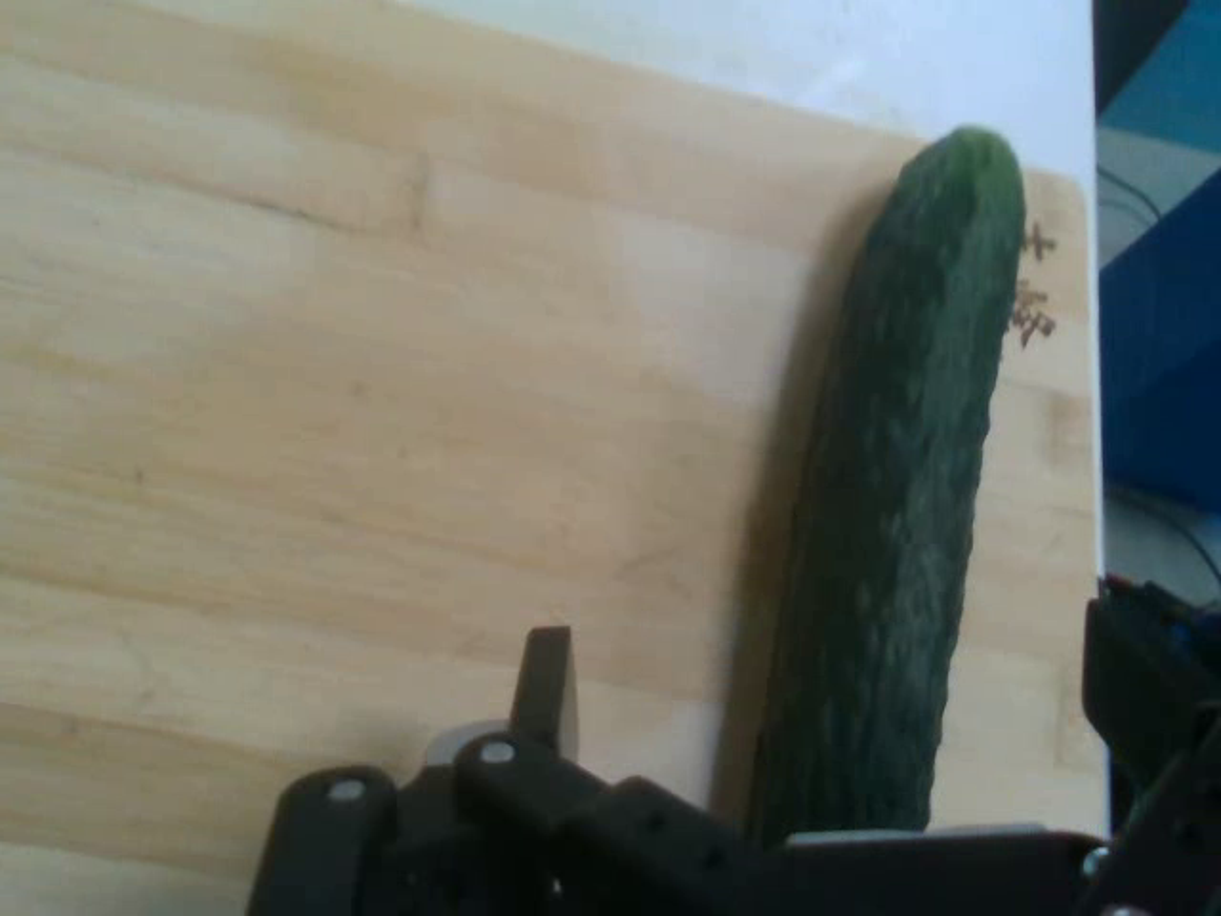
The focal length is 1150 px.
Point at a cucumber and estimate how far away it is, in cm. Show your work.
Location: (897, 516)
Endpoints: (804, 475), (975, 503)
Apparent size = √((975 − 804)² + (503 − 475)²) = 173 px
Real size ≈ 3.7 cm
Distance from the camera = focal length × real size ÷ apparent size = 1150 × 3.7 ÷ 173 = 24.6 cm
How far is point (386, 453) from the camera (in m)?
0.255
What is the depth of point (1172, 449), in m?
0.904
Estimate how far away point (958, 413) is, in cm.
24.9
